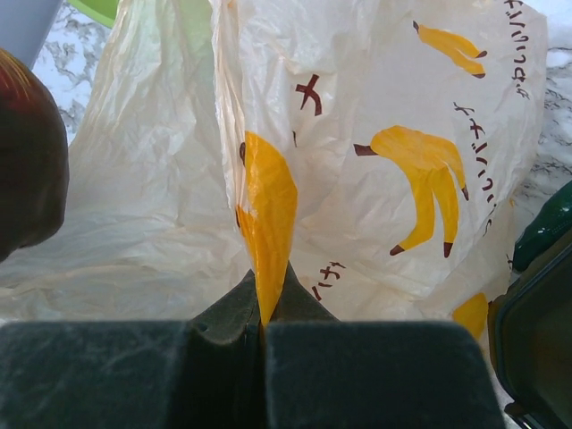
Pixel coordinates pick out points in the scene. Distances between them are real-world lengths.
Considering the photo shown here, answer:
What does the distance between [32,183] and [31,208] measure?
0.43 inches

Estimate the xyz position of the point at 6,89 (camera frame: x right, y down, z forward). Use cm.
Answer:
(-9.4, -4.2, 11.5)

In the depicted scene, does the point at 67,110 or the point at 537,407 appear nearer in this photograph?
the point at 537,407

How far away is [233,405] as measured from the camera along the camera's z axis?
58 millimetres

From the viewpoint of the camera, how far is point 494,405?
2.9 cm

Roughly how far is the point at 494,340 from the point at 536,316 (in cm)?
3.2

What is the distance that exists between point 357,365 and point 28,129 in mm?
138

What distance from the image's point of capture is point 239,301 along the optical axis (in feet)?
0.307

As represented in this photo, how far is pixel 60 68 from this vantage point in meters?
0.483

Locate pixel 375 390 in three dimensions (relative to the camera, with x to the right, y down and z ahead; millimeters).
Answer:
(7, 15, 30)

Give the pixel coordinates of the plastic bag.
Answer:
(375, 134)

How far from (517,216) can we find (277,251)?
0.837 ft

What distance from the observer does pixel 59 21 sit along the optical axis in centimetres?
49.3

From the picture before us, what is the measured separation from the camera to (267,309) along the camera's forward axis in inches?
3.40

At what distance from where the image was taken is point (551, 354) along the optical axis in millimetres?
140

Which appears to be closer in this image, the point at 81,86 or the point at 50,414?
the point at 50,414

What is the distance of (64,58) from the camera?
48.1 centimetres

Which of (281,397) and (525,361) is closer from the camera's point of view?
(281,397)
